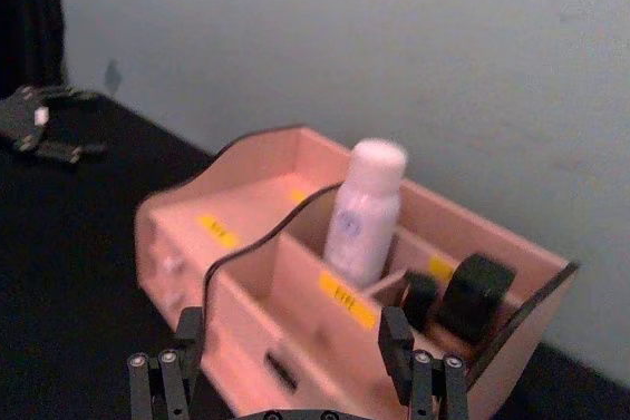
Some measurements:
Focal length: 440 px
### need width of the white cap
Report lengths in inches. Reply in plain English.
The width across the white cap works out to 1.3 inches.

